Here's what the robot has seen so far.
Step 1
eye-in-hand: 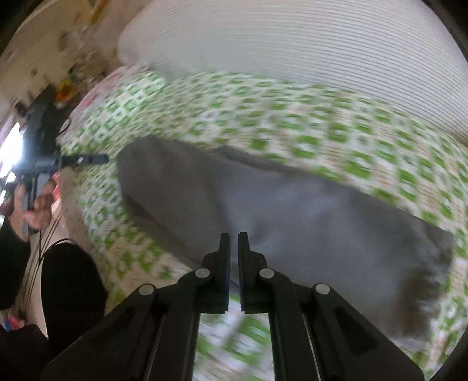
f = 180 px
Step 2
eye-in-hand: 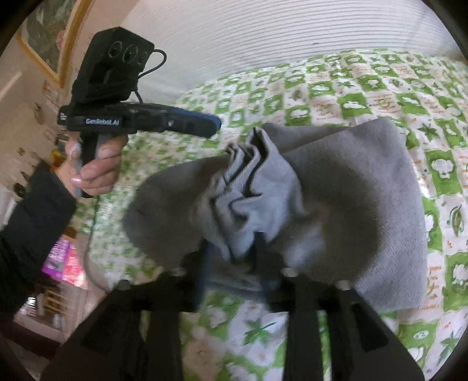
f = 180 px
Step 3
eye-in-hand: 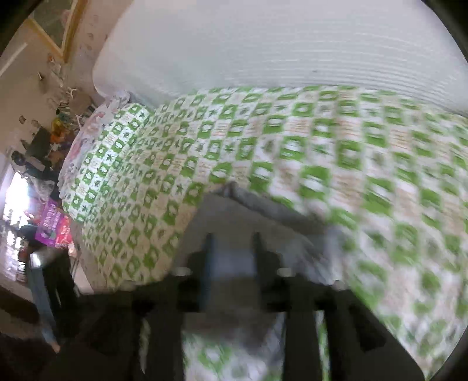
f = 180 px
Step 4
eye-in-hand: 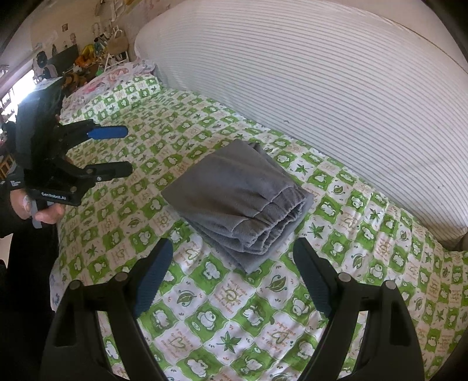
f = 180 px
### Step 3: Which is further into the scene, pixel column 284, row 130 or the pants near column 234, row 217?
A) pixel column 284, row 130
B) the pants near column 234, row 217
A

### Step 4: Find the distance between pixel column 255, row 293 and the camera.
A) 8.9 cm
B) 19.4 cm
B

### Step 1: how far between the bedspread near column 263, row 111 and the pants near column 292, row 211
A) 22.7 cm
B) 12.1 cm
A

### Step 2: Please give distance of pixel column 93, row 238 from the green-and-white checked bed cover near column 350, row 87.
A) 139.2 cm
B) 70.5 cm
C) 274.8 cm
B

